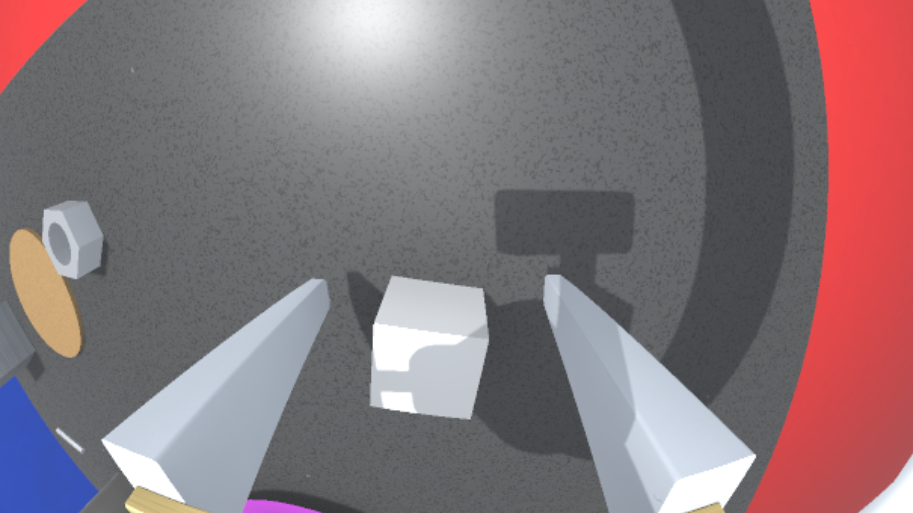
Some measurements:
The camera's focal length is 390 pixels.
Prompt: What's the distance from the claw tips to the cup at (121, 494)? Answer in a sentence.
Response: I estimate 15.2 inches.

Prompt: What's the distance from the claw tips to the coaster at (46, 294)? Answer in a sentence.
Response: I estimate 11.3 inches.

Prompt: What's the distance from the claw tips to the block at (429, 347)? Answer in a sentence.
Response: I estimate 0.8 inches.

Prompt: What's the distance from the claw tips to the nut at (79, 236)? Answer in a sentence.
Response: I estimate 7.5 inches.

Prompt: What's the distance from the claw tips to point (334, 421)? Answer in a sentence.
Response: I estimate 4.4 inches.

